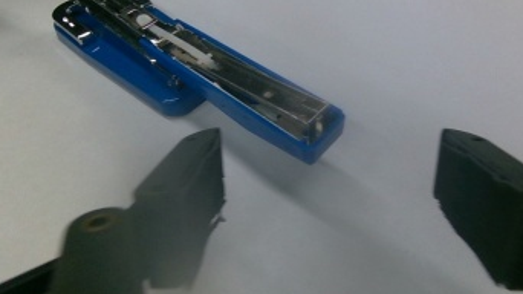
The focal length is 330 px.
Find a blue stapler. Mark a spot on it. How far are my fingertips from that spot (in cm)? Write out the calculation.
Where the fingertips would meet: pixel (325, 153), depth ≈ 11.2 cm
Blue stapler: pixel (152, 52), depth ≈ 17.1 cm
Forward = object depth - fingertip depth = 17.1 - 11.2 = 5.9 cm
Right of the fingertips ≈ -8.4 cm
Down from the fingertips ≈ -4.8 cm
Straight-line distance = √(forward² + right² + down²) = √(5.9² + (-8.4)² + (-4.8)²) = 11.3 cm
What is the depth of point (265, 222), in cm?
14.2
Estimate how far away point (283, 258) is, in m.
0.13
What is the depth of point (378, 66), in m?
0.20
